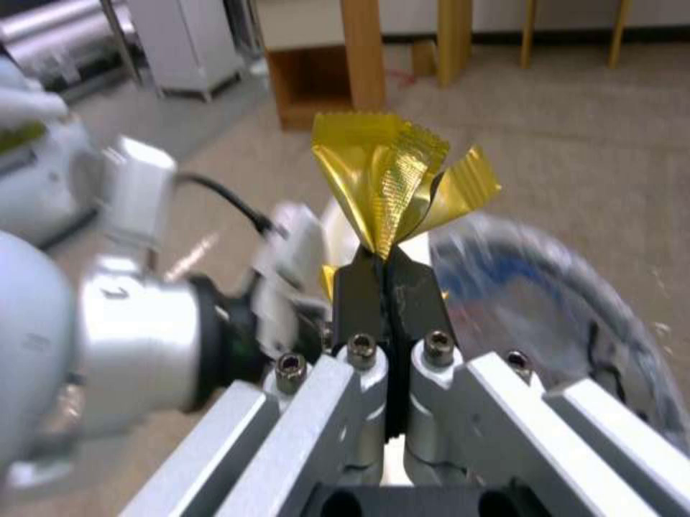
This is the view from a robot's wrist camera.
**Pick the nearer of pixel (213, 364) and the gold wrapper located at (398, 180). Tell me briefly.**
The nearer one is the gold wrapper located at (398, 180).

**camera to pixel (285, 271) distance pls
Tell me briefly.**
Approximately 24.4 cm.

**What's the distance from my viewpoint to pixel (323, 248)? Tell me briefly.**
It's roughly 24.7 cm from the lens.

**Which is the more distant of pixel (351, 174) and pixel (624, 100)? Tell me briefly.**
Pixel (624, 100) is the more distant one.

**Distance from pixel (351, 174) to the gold wrapper located at (398, 180)? Tell me briefly.**
Around 1.8 cm.

**distance from camera to pixel (618, 255)? Tell me briefly.**
Maybe 79.0 cm.

**What's the range from the camera to pixel (677, 335)? Tell me briefly.**
Depth: 64.4 cm.

